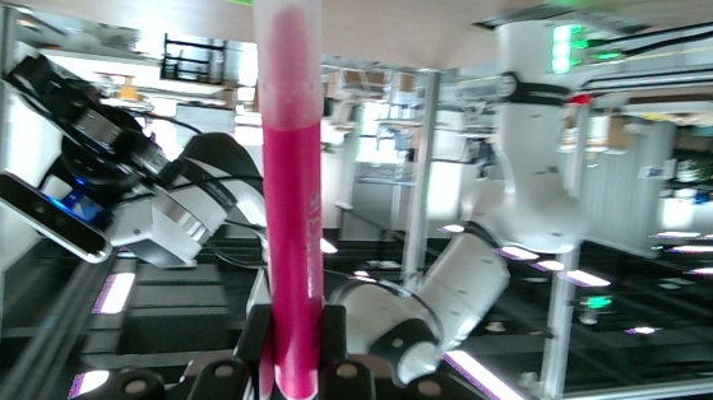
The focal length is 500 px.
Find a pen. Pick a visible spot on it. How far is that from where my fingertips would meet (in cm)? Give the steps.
Where the fingertips would meet: at (301, 334), depth: about 16.4 cm
Pen: at (294, 167), depth: about 12.2 cm
Forward = object depth - fingertip depth = 12.2 - 16.4 = -4.2 cm
Right of the fingertips: about 0.1 cm
Down from the fingertips: about -5.7 cm
Distance = sqrt(forward^2 + right^2 + down^2) = sqrt((-4.2)^2 + 0.1^2 + (-5.7)^2) = 7.1 cm
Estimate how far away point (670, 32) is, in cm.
80.1
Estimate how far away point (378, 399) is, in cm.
11.3
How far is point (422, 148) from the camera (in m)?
1.61
